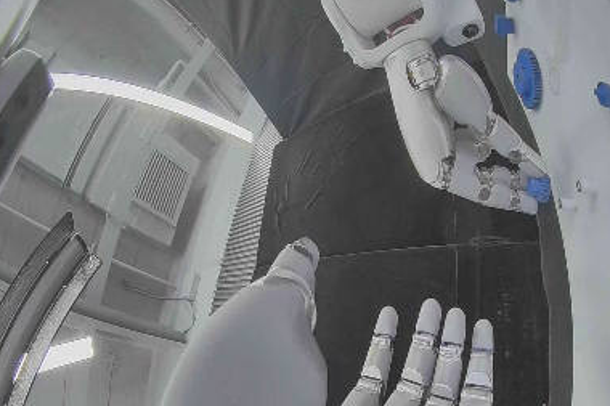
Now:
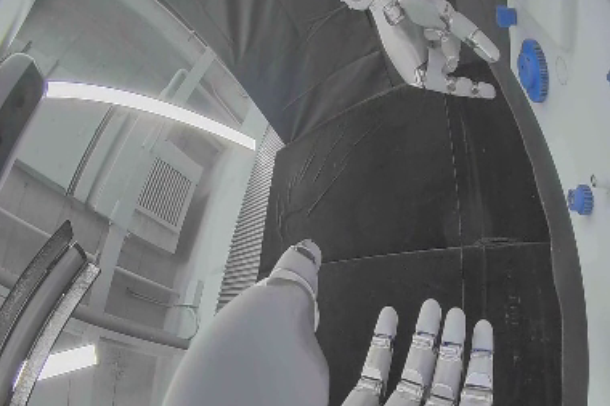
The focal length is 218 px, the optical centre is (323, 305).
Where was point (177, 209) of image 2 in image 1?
[174, 201]
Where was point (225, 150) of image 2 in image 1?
[222, 142]
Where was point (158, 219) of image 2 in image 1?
[154, 211]
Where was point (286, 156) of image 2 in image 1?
[284, 150]
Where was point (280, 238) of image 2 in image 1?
[277, 231]
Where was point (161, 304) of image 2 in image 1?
[157, 296]
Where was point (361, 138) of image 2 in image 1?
[360, 135]
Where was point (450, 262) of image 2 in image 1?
[446, 259]
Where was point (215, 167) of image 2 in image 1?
[212, 160]
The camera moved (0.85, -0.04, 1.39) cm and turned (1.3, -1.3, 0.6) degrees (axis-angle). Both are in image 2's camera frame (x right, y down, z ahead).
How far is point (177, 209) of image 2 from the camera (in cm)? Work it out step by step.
In image 1: (174, 201)
Lens distortion: too large to triangulate
Depth ≈ 185.8 cm
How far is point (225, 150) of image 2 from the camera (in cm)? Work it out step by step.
In image 1: (222, 142)
Lens distortion: too large to triangulate
Depth ≈ 205.3 cm
